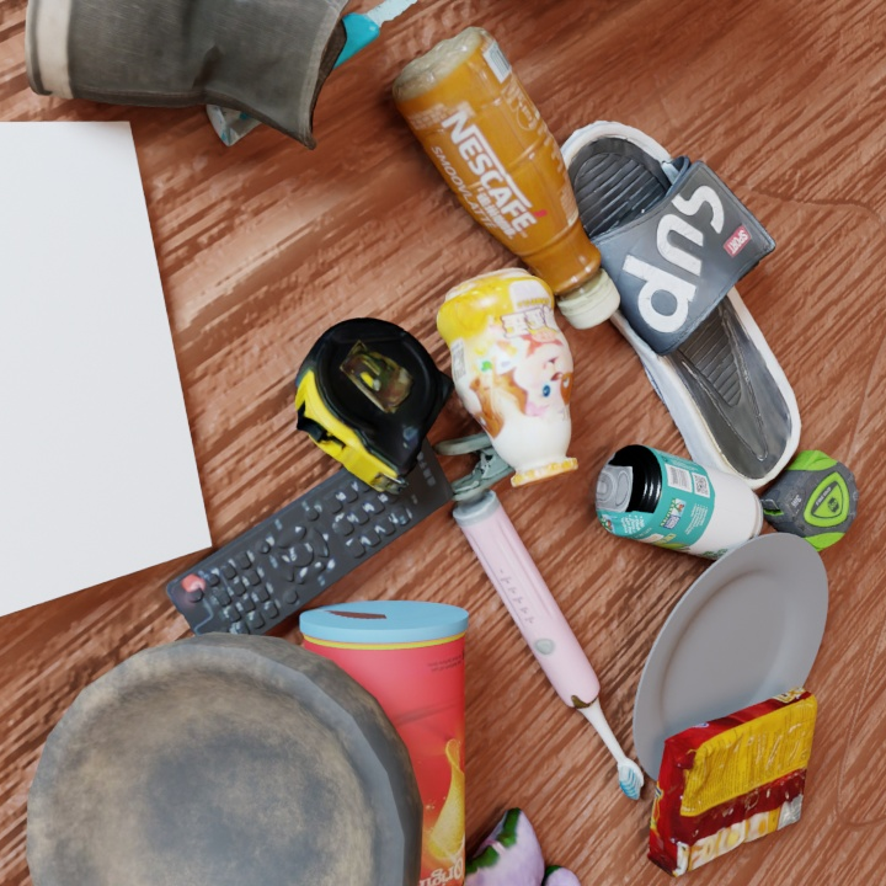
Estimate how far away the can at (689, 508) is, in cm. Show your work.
Edge pixels: (596, 482), (762, 524)
Actual size across the line of sight ≈ 10.3 cm
Size in pixels = √((762 - 596)² + (524 - 482)²) = 171 px
Focal length ≈ 1130 px
Distance = focal length · actual size / size in pixels = 1130 · 10.3 / 171 = 68.1 cm
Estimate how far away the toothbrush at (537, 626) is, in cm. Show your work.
Edge pixels: (469, 498), (640, 798)
Actual size across the line of sight ≈ 19.8 cm
Size in pixels = √((640 - 469)² + (798 - 498)²) = 345 px
Distance = focal length · actual size / size in pixels = 1130 · 19.8 / 345 = 64.9 cm
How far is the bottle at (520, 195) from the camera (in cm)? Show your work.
Edge pixels: (429, 49), (598, 325)
Actual size across the line of sight ≈ 17.0 cm
Size in pixels = √((598 - 429)² + (325 - 49)²) = 324 px
Distance = focal length · actual size / size in pixels = 1130 · 17.0 / 324 = 59.3 cm
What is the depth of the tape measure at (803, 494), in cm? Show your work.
Edge pixels: (839, 461), (777, 531)
Actual size across the line of sight ≈ 6.4 cm
Size in pixels = √((839 - 777)² + (531 - 461)²) = 94 px
Distance = focal length · actual size / size in pixels = 1130 · 6.4 / 94 = 76.9 cm
